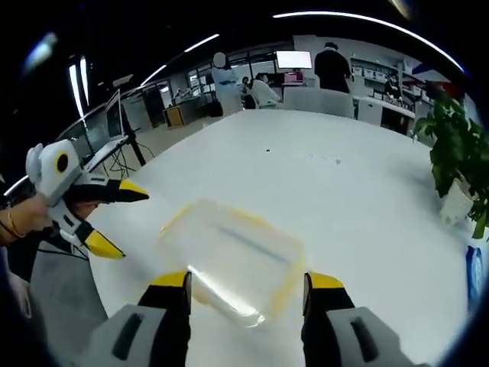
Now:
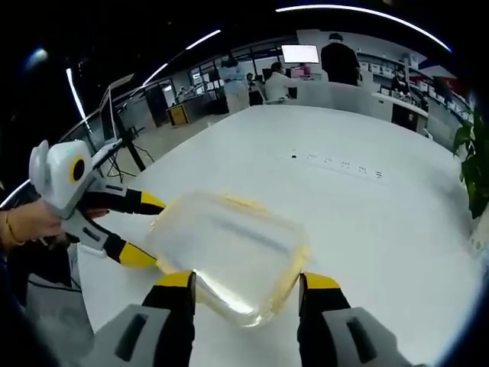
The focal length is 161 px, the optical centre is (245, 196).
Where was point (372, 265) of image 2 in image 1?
[320, 223]
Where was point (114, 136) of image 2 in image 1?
[122, 133]
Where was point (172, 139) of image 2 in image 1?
[167, 139]
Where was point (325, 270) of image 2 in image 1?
[280, 222]
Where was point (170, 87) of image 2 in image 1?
[167, 88]
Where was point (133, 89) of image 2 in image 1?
[131, 89]
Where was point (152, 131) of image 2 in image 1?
[148, 131]
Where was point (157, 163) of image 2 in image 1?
[158, 157]
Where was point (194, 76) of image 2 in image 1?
[191, 78]
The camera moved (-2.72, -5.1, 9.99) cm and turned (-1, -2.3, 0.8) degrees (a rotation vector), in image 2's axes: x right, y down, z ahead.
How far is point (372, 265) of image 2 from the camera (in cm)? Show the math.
In image 1: (320, 223)
Lens distortion: too large to triangulate
Estimated depth: about 14.5 cm
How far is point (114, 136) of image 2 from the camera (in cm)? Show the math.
In image 1: (122, 133)
Lens distortion: too large to triangulate
Estimated depth: about 43.3 cm
